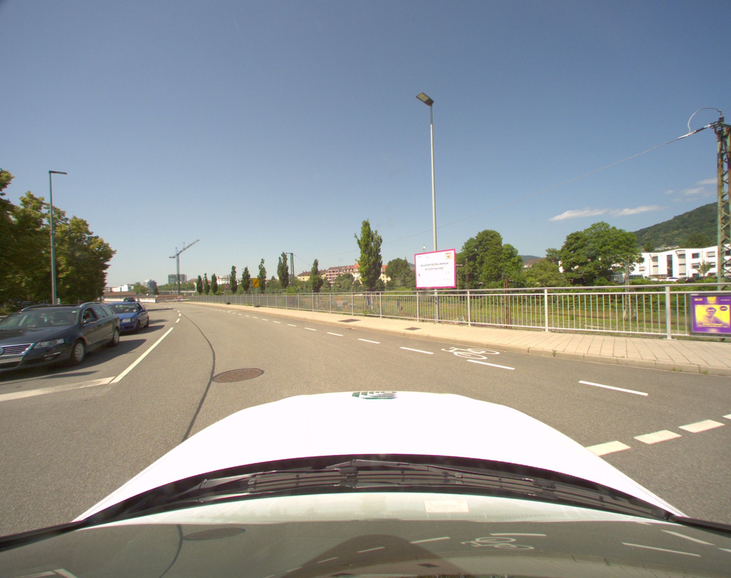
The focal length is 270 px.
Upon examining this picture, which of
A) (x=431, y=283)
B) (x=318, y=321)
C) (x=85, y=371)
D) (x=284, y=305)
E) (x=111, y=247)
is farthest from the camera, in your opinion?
(x=111, y=247)

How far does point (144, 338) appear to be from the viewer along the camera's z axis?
10383 mm

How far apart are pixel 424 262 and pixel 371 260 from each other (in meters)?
4.96

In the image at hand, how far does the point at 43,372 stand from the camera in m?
6.04

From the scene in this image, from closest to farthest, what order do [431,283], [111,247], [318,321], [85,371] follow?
[85,371]
[431,283]
[318,321]
[111,247]

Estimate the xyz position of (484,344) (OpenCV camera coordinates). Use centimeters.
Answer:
(299, 147, 719)

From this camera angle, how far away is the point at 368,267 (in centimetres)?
1597

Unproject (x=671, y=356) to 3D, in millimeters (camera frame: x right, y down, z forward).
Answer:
(5675, 1276, 5165)

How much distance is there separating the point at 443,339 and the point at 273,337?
571 cm

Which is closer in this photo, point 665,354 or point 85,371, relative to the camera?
point 665,354

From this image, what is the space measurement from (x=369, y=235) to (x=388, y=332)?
26.2ft

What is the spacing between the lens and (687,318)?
6371mm

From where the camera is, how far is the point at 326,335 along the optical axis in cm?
958

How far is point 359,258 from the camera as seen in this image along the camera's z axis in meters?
16.0

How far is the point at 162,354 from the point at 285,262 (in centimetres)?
2060

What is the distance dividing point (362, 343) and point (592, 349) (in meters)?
5.47

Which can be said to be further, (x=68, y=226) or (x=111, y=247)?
(x=111, y=247)

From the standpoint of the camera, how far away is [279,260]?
27.4 meters

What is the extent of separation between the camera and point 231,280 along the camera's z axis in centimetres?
4363

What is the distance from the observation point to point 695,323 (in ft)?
20.7

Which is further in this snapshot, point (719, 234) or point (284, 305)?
point (284, 305)

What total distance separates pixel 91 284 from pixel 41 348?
3376 cm

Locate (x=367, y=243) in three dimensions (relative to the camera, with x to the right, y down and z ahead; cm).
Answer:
(-17, -251, 1605)
